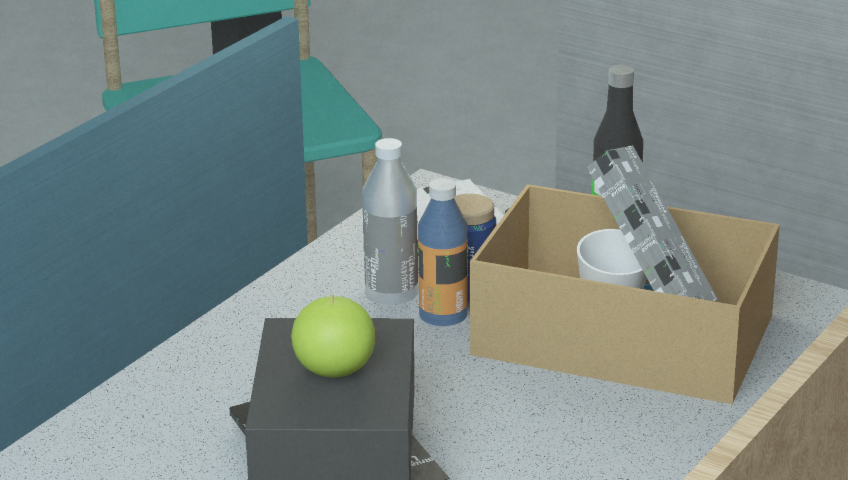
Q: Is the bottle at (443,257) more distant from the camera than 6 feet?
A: Yes
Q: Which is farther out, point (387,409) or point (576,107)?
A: Point (576,107)
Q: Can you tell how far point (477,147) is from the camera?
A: About 15 feet
